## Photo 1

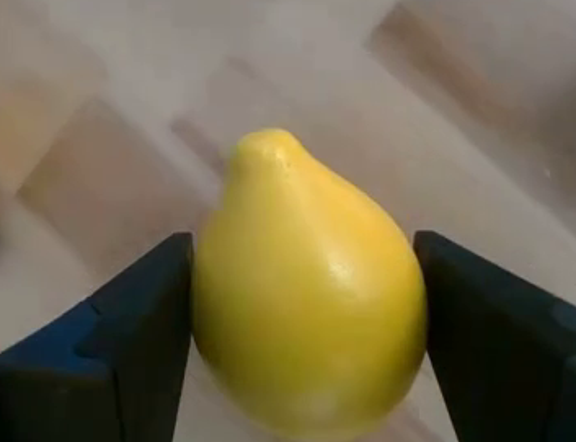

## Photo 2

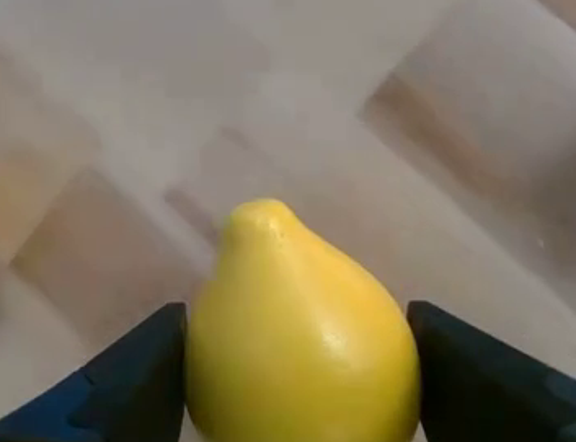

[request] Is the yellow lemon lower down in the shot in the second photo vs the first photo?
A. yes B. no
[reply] A. yes
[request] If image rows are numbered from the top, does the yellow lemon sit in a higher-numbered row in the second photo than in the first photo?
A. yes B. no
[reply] A. yes
